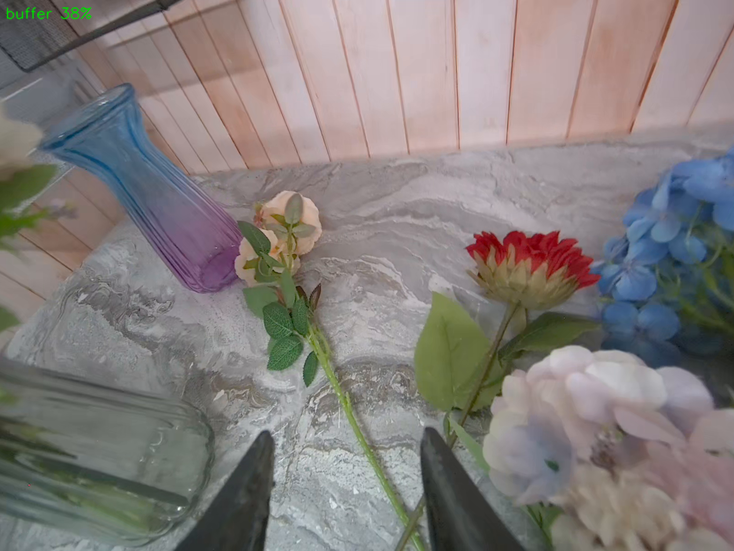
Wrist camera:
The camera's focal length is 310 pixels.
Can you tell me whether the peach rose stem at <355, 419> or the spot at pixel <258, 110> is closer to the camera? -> The peach rose stem at <355, 419>.
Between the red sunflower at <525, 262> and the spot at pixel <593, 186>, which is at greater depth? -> The spot at pixel <593, 186>.
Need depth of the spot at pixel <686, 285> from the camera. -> 0.222 m.
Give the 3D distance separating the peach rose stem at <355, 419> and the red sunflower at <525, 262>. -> 0.184 m.
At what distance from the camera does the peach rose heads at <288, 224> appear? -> 0.379 m.
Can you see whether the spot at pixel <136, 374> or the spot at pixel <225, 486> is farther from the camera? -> The spot at pixel <136, 374>.
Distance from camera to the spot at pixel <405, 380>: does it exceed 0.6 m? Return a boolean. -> False
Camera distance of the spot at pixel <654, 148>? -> 0.357 m.
